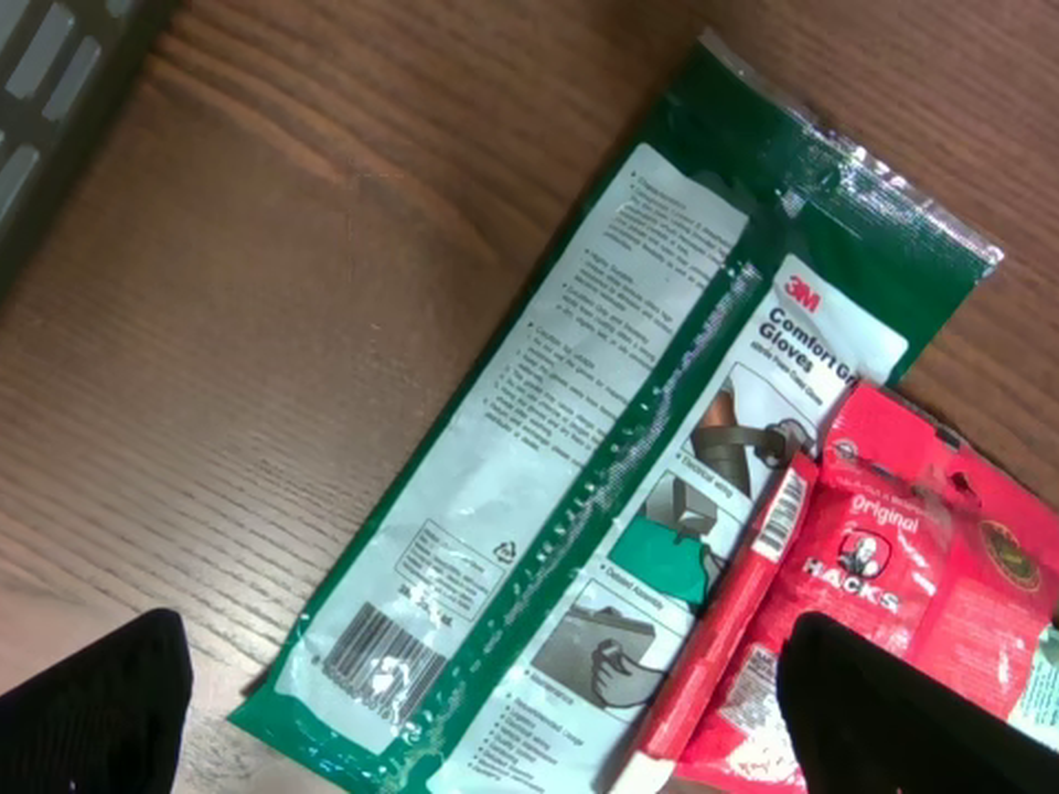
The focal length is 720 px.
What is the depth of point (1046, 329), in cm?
29.0
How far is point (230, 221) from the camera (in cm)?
26.5
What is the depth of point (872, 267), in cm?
26.5
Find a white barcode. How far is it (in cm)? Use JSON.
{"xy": [382, 664], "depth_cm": 25.9}
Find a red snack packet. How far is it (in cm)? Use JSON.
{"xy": [927, 554], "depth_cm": 24.8}
